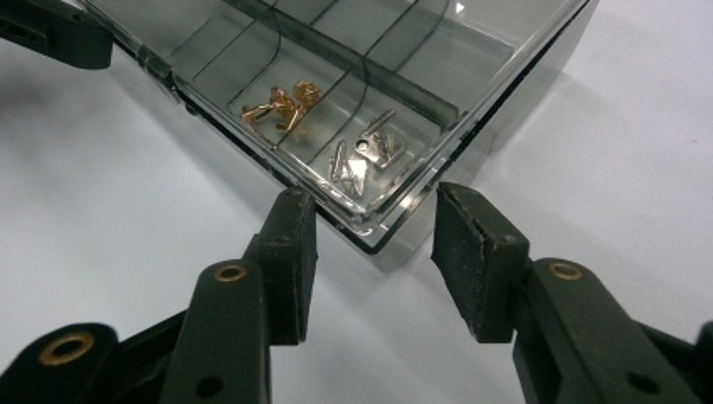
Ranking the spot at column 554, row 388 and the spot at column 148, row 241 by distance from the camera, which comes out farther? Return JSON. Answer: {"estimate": "spot at column 148, row 241"}
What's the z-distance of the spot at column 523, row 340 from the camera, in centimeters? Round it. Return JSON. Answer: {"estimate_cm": 7}
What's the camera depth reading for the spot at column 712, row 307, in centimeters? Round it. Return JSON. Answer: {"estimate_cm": 11}
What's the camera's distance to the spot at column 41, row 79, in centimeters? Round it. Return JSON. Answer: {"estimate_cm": 23}
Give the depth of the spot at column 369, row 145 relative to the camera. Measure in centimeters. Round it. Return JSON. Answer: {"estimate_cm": 16}
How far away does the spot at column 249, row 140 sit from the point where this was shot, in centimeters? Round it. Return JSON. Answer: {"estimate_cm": 12}
